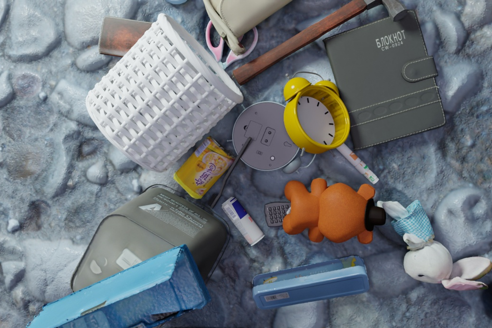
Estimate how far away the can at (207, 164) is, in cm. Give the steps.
Edge pixels: (222, 147), (184, 189)
Physical size ≈ 10.3 cm
Apparent size = √((222 - 184)² + (189 - 147)²) = 57 px
Focal length ≈ 440 px
Depth = focal length · physical size / apparent size = 440 · 10.3 / 57 = 79.5 cm
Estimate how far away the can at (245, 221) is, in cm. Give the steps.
Edge pixels: (226, 200), (258, 241)
Physical size ≈ 9.7 cm
Apparent size = √((258 - 226)² + (241 - 200)²) = 52 px
Depth = focal length · physical size / apparent size = 440 · 9.7 / 52 = 82.1 cm
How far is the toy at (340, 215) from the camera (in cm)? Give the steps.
Edge pixels: (284, 216), (384, 223)
Physical size ≈ 17.1 cm
Apparent size = √((384 - 284)² + (223 - 216)²) = 100 px
Depth = focal length · physical size / apparent size = 440 · 17.1 / 100 = 75.2 cm
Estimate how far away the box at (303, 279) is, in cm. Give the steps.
Edge pixels: (253, 295), (366, 272)
Physical size ≈ 21.3 cm
Apparent size = √((366 - 253)² + (295 - 272)²) = 115 px
Depth = focal length · physical size / apparent size = 440 · 21.3 / 115 = 81.5 cm
